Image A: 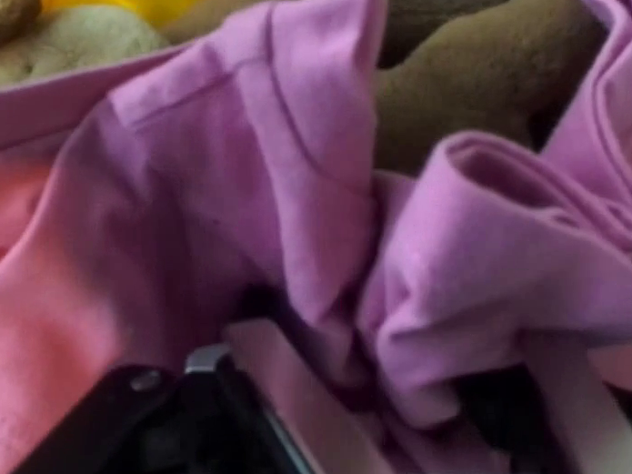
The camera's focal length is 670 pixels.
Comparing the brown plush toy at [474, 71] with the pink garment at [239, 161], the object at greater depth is the brown plush toy.
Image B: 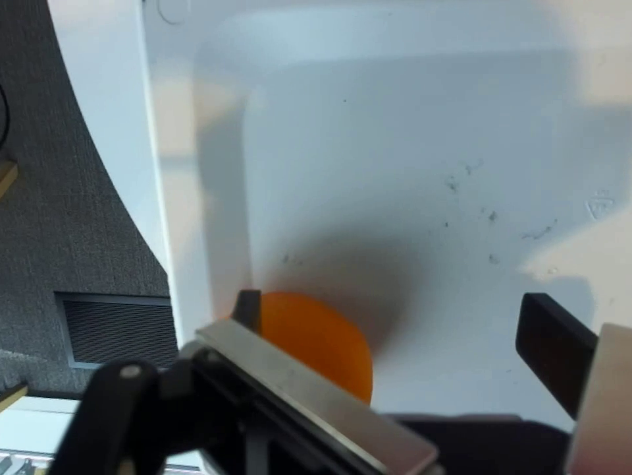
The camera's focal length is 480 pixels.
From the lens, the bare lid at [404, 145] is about 21 cm away.
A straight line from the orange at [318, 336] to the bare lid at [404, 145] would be 9 cm long.
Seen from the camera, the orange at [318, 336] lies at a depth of 20 cm.
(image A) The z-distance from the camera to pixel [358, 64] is 11 cm.
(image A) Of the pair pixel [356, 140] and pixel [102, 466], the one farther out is pixel [356, 140].
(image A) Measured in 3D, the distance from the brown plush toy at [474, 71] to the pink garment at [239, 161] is 6 cm.
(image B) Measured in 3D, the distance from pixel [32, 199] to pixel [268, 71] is 126 cm.
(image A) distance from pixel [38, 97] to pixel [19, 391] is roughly 6 cm
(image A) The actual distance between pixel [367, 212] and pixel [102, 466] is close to 6 cm.
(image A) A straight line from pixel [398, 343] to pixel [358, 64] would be 5 cm long.
